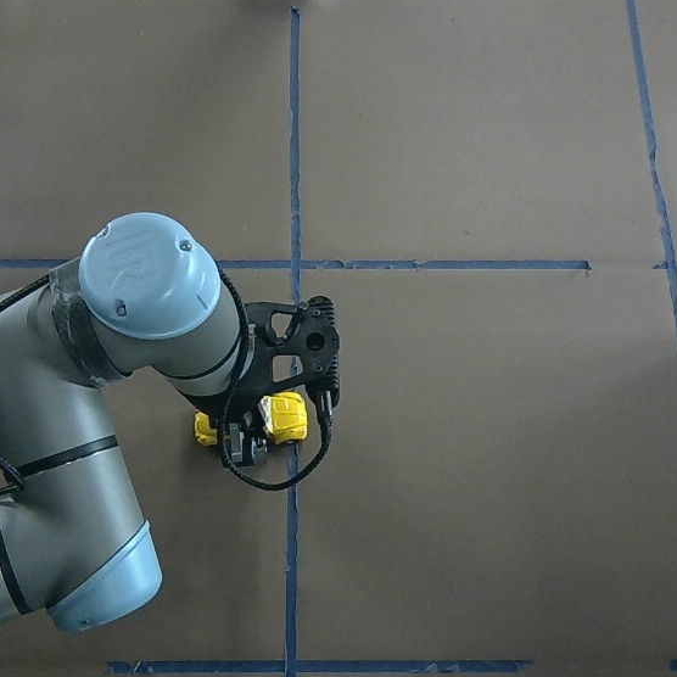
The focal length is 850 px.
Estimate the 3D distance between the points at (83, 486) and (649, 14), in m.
0.885
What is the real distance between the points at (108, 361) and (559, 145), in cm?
62.7
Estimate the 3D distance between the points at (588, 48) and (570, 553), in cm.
59.2
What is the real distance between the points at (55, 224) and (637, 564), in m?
0.681
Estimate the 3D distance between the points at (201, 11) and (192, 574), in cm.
66.0
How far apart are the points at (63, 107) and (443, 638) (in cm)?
70.2
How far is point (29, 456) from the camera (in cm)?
52.9
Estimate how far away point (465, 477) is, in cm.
81.8
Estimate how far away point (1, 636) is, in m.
0.763
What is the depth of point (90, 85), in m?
0.978
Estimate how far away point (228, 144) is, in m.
0.950
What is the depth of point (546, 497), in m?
0.816
